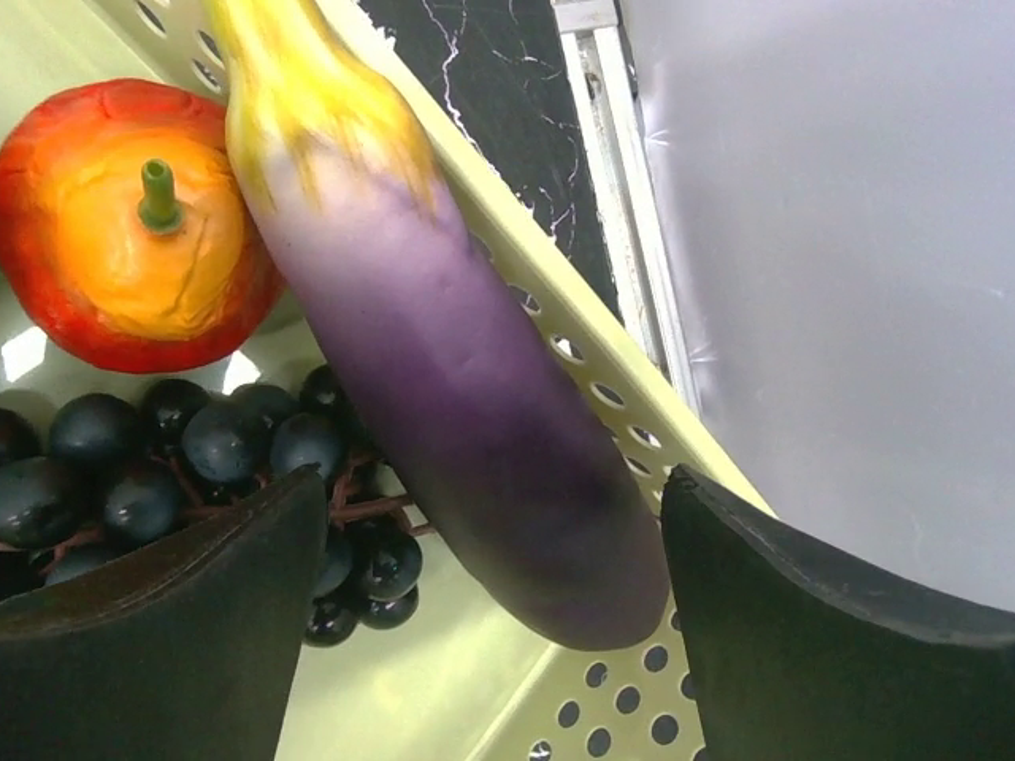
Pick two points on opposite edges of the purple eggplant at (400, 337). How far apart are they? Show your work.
Actual span ≈ 3.6 cm
Opposite edges: (338, 376), (499, 277)
Apparent span = √((499 - 338)² + (376 - 277)²) = 189 px
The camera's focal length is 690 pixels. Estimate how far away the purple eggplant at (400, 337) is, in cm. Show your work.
Depth = focal length · actual span / apparent span = 690 · 3.6 / 189 = 13.1 cm
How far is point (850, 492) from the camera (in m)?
0.247
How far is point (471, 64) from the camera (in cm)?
20.5
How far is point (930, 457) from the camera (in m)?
0.215
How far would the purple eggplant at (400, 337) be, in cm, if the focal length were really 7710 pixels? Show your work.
Depth = focal length · actual span / apparent span = 7710 · 3.6 / 189 = 146.9 cm
